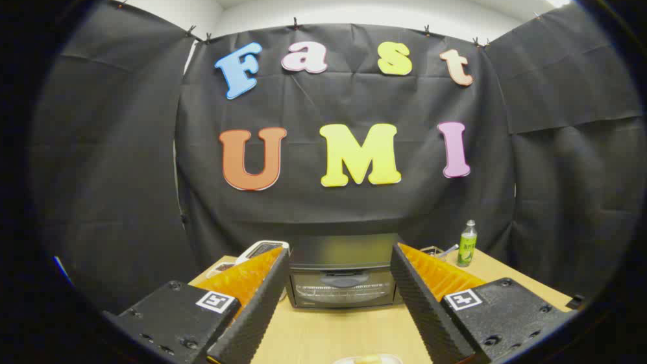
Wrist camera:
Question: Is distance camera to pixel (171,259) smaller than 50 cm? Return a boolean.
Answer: false

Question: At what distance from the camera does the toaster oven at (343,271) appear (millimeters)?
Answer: ~439 mm

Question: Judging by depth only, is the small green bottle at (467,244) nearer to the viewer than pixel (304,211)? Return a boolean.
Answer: true

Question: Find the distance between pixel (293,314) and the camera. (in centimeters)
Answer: ~47.2 cm

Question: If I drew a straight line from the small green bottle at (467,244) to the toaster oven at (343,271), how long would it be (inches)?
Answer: ~19.0 in

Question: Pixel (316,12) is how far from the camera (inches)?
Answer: ~37.4 in

